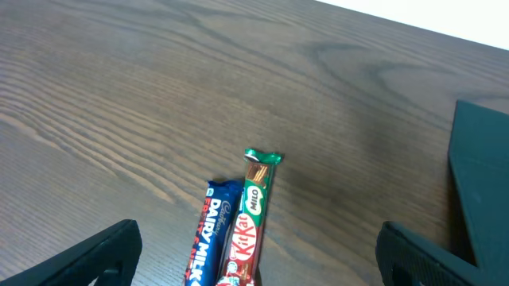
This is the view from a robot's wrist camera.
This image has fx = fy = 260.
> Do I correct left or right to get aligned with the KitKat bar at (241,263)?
left
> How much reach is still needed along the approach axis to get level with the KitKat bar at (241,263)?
9.1 centimetres
